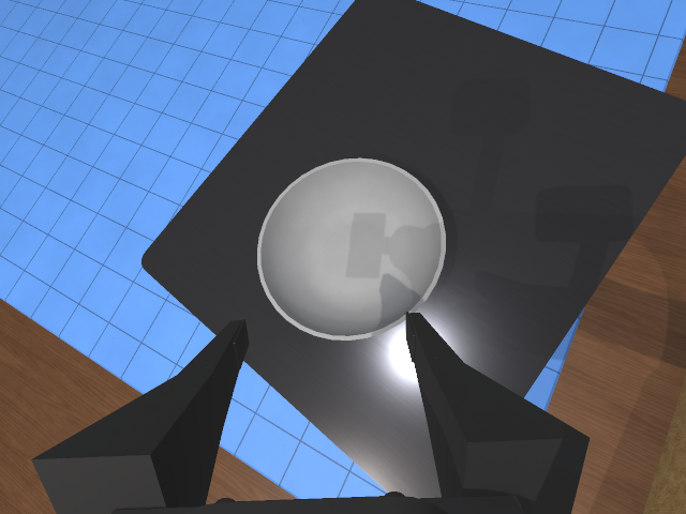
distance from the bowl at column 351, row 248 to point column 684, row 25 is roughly 324 millimeters
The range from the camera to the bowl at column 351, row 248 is 331 millimeters.
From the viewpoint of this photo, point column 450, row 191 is 332 millimeters away.
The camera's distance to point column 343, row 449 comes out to 290 millimeters.
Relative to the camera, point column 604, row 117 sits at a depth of 322 millimeters.
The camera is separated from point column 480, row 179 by 329 millimeters.
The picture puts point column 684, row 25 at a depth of 331 millimeters.
